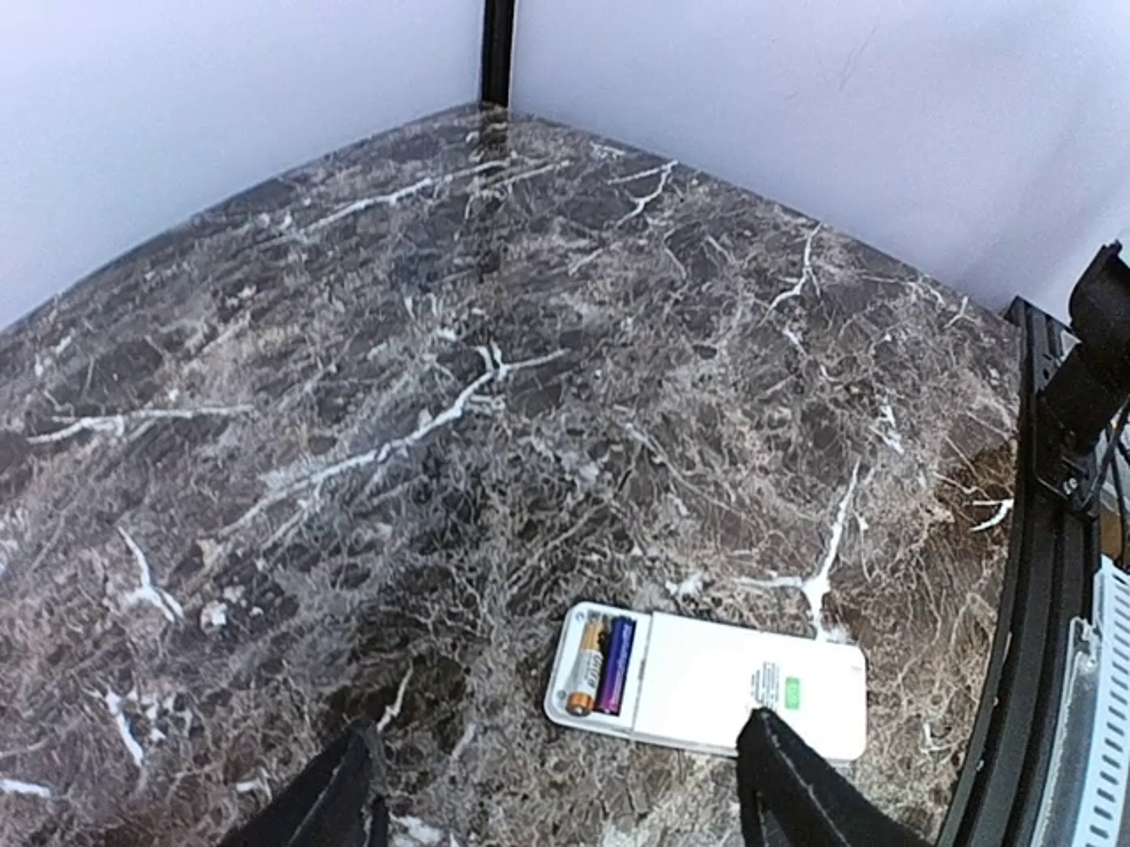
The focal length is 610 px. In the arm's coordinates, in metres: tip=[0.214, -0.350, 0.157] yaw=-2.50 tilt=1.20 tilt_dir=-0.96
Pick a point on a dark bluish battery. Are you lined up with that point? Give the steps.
Dark bluish battery: pixel (610, 701)
Spot straight below the gripper: (531, 833)
Gap right in the picture ≈ 0.030 m
Gap up in the picture ≈ 0.051 m
Picture right, in the arm's axes = (cos(yaw), sin(yaw)) = (cos(-2.50), sin(-2.50)) = (-0.801, -0.598)
Picture up, in the arm's axes = (-sin(yaw), cos(yaw)) = (0.598, -0.801)
Move = gap right * picture right + gap up * picture up = 0.030 * (-0.801, -0.598) + 0.051 * (0.598, -0.801) = (0.006, -0.059) m
Target = tip + move = (0.214, -0.350) + (0.006, -0.059) = (0.220, -0.409) m
Distance to move = sqrt(0.006^2 + (-0.059)^2) = 0.059 m
Lined up (within 0.02 m)? 0.059 >= 0.02, so no
